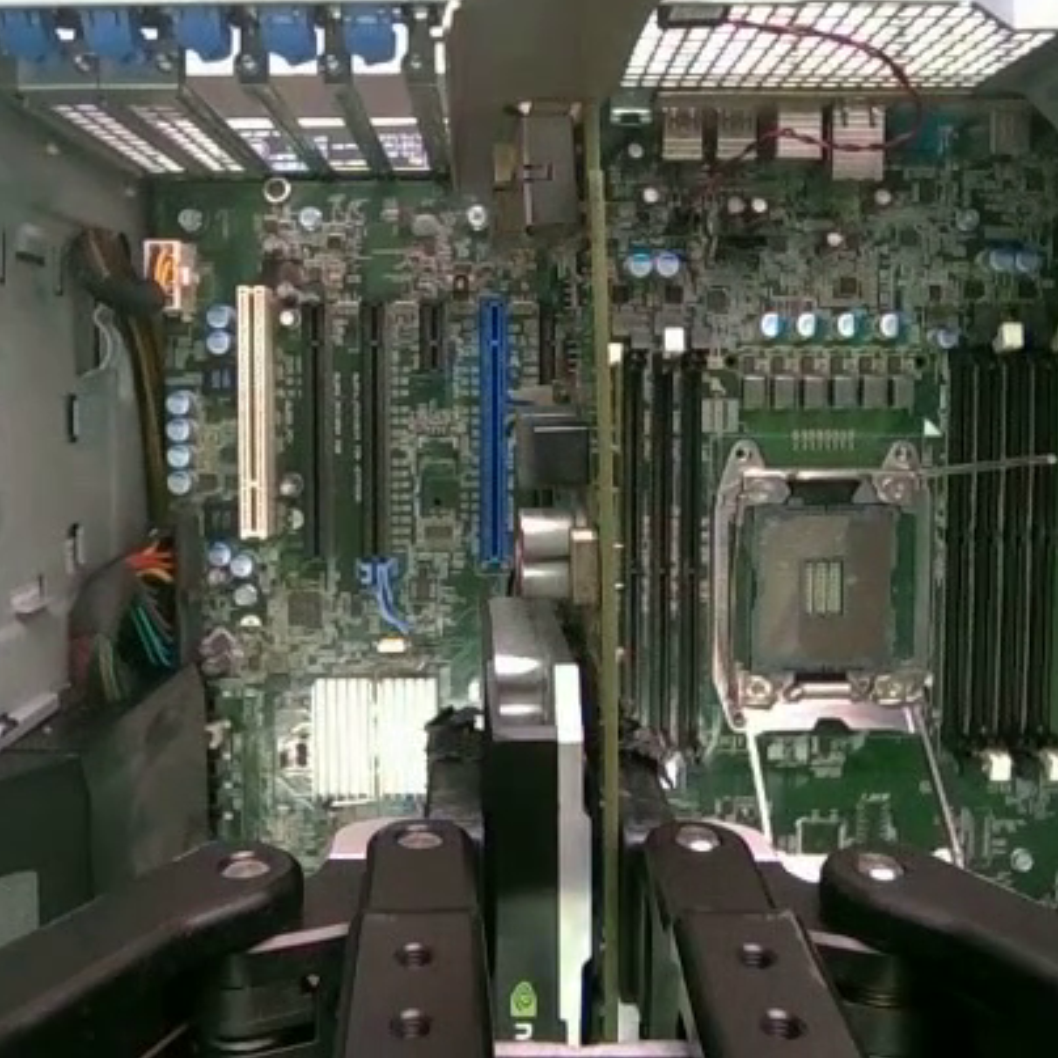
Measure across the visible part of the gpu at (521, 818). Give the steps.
Actual span ≈ 1.2 cm
Endpoints: (485, 818), (587, 818)
Span in the image = 587 − 485 = 102 px
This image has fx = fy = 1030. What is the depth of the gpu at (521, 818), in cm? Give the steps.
Depth = focal length × actual span / span in the image = 1030 × 1.2 / 102 = 12.1 cm
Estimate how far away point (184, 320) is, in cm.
35.9
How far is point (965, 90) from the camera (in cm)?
31.9
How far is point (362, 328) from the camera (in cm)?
35.7
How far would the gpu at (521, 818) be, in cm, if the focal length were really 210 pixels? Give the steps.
Depth = focal length × actual span / span in the image = 210 × 1.2 / 102 = 2.5 cm
